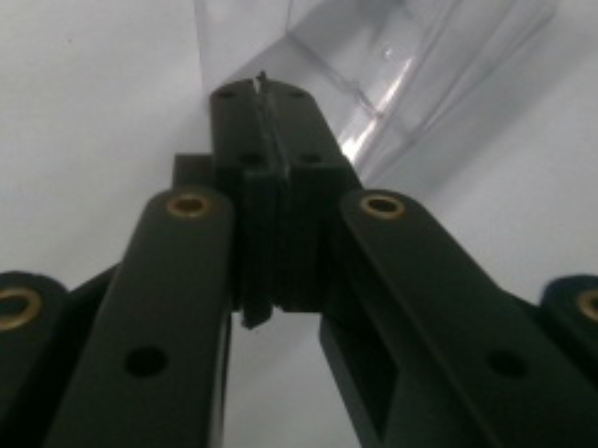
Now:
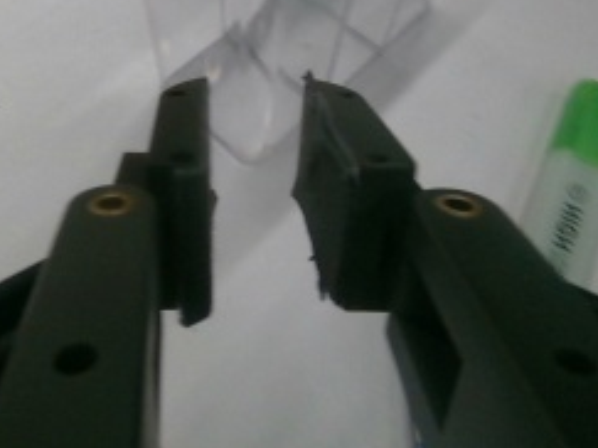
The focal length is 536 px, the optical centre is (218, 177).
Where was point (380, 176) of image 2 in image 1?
on the gripper
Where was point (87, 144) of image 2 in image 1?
[174, 97]
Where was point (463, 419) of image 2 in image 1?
on the gripper
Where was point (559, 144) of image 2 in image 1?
out of view
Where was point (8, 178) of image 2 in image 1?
[78, 129]
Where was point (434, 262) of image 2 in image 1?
on the gripper
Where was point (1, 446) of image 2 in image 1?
on the gripper
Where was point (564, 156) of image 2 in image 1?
out of view
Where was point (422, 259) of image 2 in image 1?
on the gripper
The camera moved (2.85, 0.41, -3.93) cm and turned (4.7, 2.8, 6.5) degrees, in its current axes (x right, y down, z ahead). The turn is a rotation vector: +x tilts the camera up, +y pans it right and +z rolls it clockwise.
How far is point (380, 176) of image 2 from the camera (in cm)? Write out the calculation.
Same point in image 1: it moves with the camera, so can't triangulate
Depth ≈ 8.4 cm
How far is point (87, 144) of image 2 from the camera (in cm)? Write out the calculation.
Same point in image 1: (174, 97)
Lens distortion: small
With the camera's turn undone = (174, 97) rotated by (-4.7, -2.8, -6.5) degrees = (142, 148)
Shift in x = 142 − 87 = 55 px
Pixels from centre = 142 − 218 = -76 px
Depth = (focal length × move right − pixels from centre × move ahead) ÷ shift = (536 × 2.85 − (-76) × (-3.93)) ÷ 55 = (1527.6 − 298.68) ÷ 55 = 1228.92 ÷ 55 = 22.3 cm
